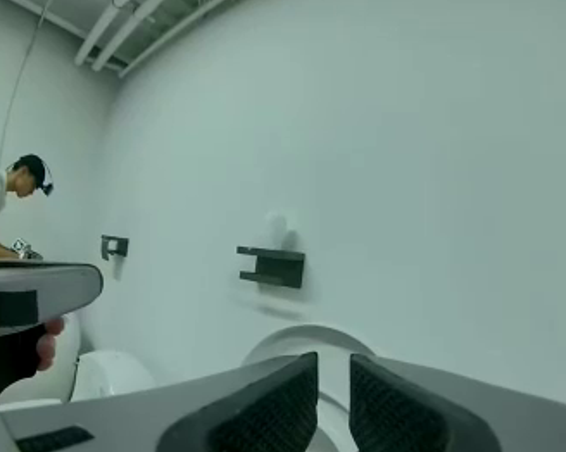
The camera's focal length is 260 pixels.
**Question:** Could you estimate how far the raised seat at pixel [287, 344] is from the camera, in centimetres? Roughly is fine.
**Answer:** About 46 cm

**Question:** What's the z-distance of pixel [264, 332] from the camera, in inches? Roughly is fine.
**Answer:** About 28 in

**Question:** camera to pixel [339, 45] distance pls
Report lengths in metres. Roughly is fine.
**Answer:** About 0.77 m

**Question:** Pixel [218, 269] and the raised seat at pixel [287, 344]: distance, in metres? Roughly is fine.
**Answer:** About 0.47 m

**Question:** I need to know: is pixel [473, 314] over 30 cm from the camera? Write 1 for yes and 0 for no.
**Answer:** 1

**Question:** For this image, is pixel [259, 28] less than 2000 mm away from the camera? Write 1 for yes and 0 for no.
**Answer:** 1

